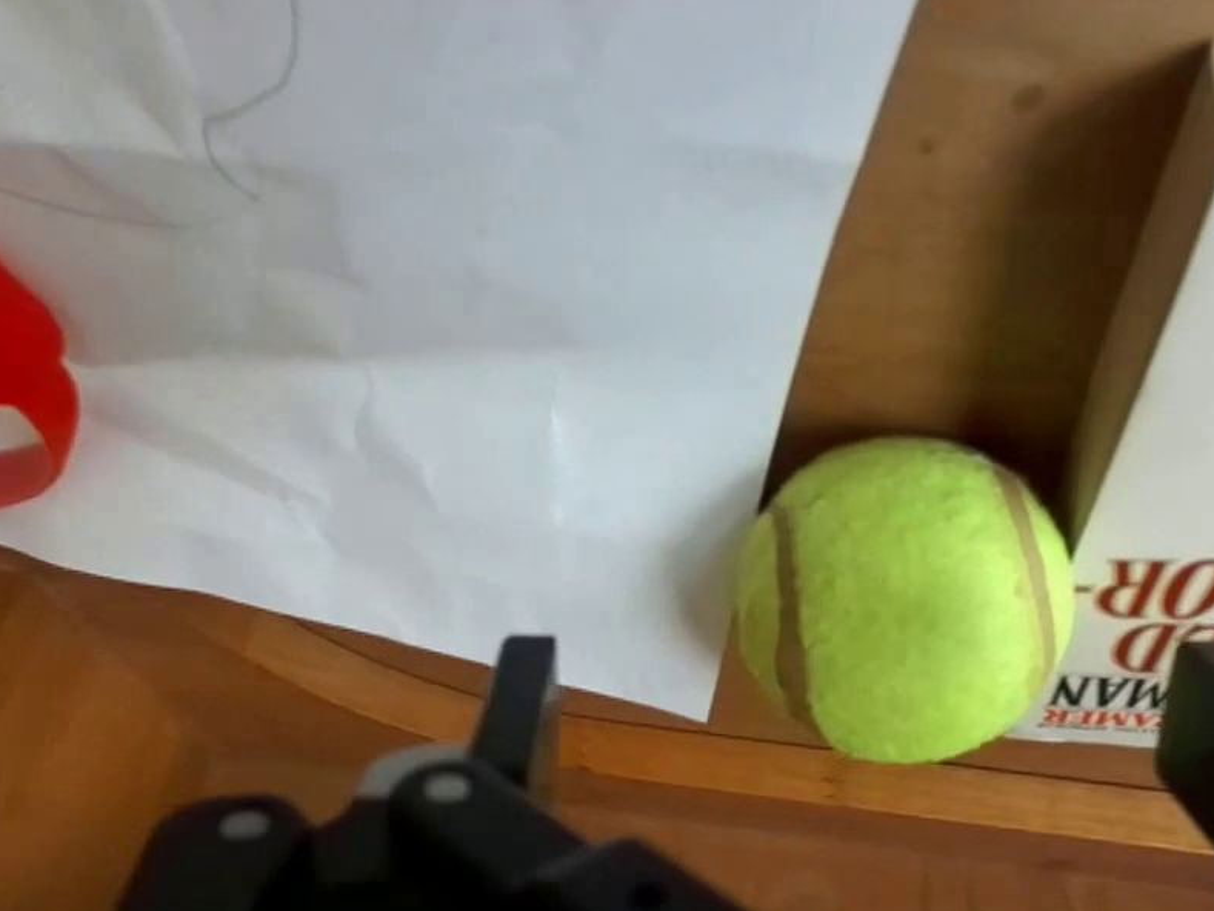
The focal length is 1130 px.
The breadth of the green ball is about 2.3 inches.
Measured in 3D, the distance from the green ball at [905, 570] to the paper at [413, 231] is 4.0 inches.
